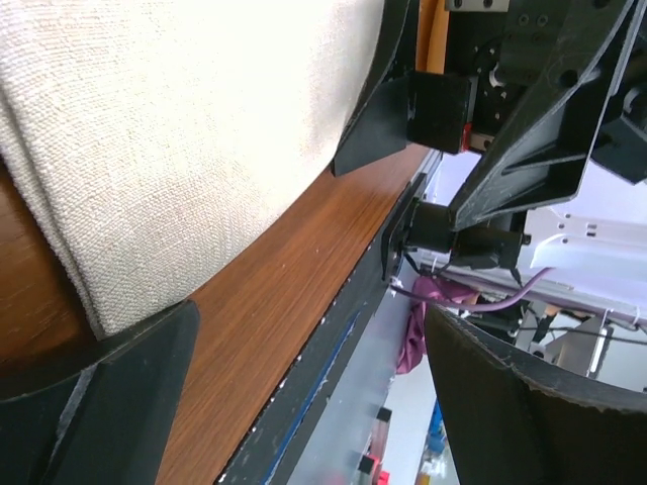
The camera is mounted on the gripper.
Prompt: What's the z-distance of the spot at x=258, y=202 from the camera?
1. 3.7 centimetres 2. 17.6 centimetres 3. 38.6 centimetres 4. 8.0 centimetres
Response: 2. 17.6 centimetres

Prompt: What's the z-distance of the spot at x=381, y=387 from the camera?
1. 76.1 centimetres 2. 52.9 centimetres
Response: 1. 76.1 centimetres

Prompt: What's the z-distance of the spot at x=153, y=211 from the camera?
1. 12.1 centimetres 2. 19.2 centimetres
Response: 1. 12.1 centimetres

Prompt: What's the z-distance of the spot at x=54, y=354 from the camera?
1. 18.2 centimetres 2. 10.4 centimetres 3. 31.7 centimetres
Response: 2. 10.4 centimetres

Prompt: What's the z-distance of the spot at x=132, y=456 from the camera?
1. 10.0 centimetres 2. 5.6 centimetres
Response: 1. 10.0 centimetres

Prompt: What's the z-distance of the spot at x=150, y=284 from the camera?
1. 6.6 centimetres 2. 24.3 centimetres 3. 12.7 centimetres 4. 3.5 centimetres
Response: 3. 12.7 centimetres

